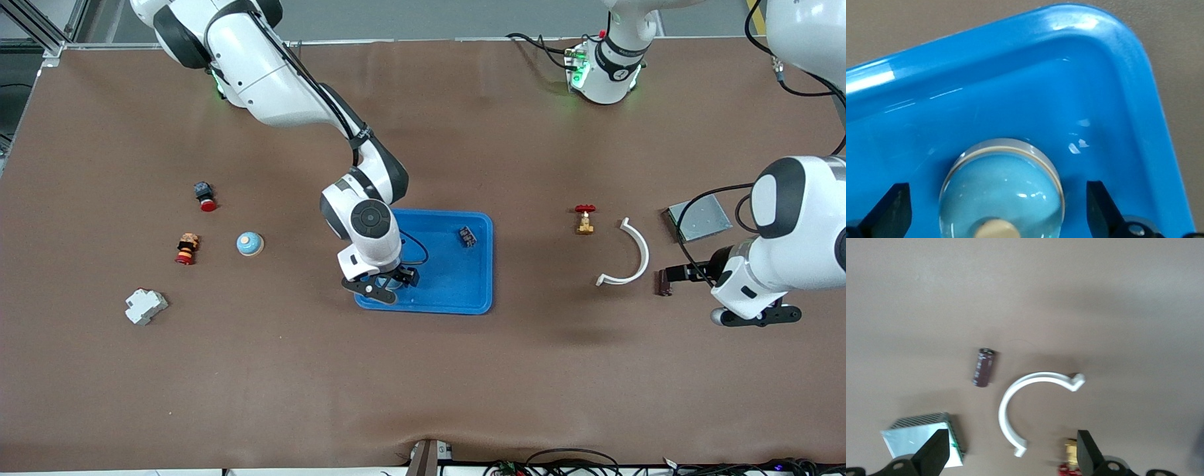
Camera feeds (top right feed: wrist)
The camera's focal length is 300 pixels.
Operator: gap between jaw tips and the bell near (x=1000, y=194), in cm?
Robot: It's 3.7 cm.
